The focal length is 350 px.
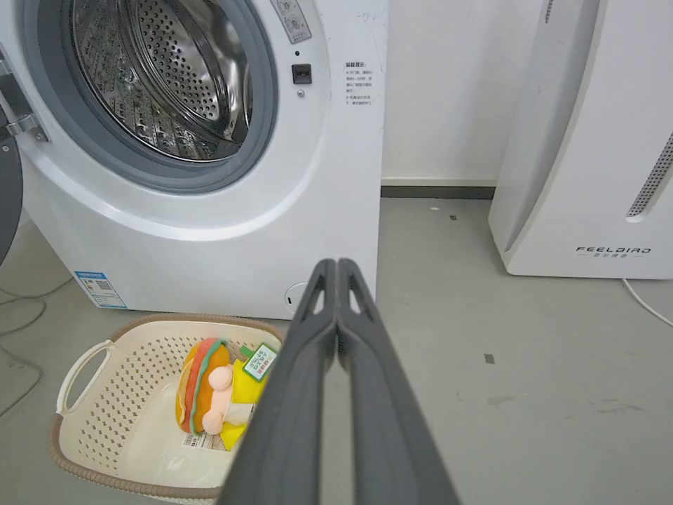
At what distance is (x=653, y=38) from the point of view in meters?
0.448

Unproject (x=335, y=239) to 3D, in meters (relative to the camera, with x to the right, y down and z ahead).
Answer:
(-0.002, -0.021, 0.539)

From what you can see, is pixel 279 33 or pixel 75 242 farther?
pixel 75 242

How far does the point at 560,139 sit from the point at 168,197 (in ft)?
2.186

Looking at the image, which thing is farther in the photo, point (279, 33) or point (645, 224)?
point (645, 224)

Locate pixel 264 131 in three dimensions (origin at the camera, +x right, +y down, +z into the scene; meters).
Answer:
(-0.096, -0.161, 0.453)

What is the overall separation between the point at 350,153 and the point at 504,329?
1.612 feet

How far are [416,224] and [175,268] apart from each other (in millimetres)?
631

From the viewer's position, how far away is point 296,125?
17.45 inches

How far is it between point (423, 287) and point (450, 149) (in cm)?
41.5

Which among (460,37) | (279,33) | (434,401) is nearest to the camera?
(279,33)

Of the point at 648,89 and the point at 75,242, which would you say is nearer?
the point at 648,89

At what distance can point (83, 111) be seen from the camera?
498 mm

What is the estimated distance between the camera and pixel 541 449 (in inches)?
20.63

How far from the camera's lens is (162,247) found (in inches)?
23.33

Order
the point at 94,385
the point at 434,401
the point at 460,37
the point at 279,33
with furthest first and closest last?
the point at 460,37 > the point at 434,401 > the point at 94,385 > the point at 279,33

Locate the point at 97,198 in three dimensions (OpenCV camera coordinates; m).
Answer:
(-0.396, -0.090, 0.556)

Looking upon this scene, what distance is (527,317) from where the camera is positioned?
2.332ft

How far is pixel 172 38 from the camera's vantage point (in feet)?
2.362

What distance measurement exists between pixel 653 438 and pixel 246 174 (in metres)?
0.743

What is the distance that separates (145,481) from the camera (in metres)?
0.501

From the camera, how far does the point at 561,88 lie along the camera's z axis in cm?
54.7

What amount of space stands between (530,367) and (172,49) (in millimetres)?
970
